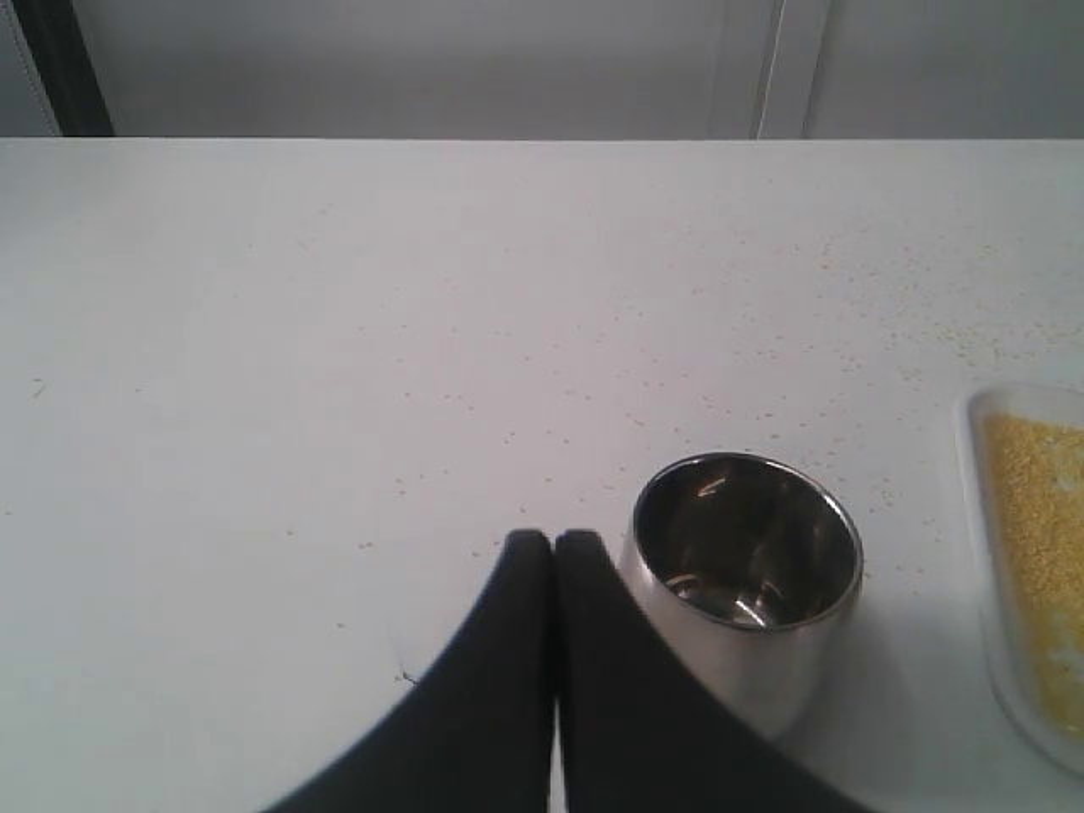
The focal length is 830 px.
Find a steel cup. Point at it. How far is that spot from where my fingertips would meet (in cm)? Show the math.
Where the fingertips would meet: at (550, 591), depth ≈ 12.0 cm
Steel cup: at (746, 561), depth ≈ 28.9 cm
Forward = object depth - fingertip depth = 28.9 - 12.0 = 16.9 cm
Right of the fingertips ≈ 7.0 cm
Down from the fingertips ≈ 3.5 cm
Total distance = √(forward² + right² + down²) = √(16.9² + 7.0² + 3.5²) = 18.6 cm
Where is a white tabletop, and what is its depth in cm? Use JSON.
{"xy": [341, 339], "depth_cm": 44.0}
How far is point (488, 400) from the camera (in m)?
0.401
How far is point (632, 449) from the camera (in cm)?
37.4
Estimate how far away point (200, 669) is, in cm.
28.6
